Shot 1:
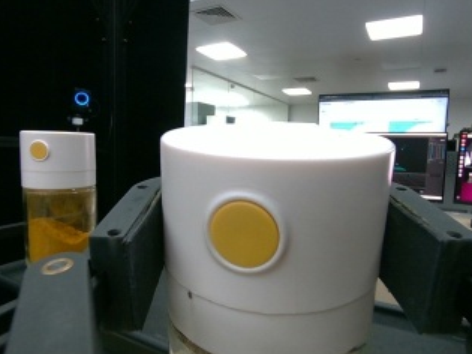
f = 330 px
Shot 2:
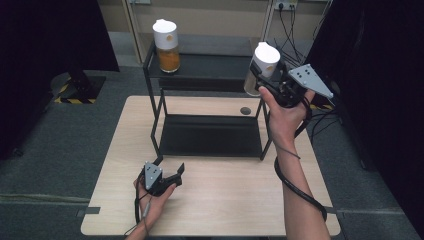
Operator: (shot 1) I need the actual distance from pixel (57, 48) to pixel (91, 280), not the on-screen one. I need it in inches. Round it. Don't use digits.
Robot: fifty-four inches
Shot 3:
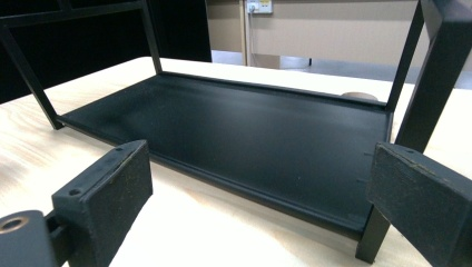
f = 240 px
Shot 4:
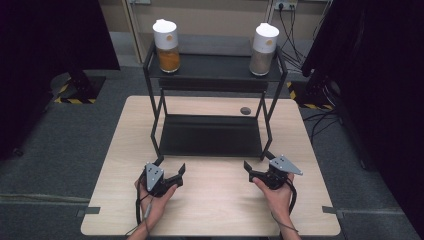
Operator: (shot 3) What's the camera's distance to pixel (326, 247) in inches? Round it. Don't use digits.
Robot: seven inches
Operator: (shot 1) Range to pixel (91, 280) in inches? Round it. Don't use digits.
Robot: three inches
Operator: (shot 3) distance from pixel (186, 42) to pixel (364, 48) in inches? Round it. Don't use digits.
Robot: thirty-six inches
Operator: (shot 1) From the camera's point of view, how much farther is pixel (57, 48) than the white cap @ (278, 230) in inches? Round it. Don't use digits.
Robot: forty-four inches
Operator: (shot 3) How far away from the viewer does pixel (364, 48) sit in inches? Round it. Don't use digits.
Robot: forty-seven inches
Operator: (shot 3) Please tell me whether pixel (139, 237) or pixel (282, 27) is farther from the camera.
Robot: pixel (282, 27)
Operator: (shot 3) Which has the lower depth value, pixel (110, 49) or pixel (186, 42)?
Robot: pixel (110, 49)
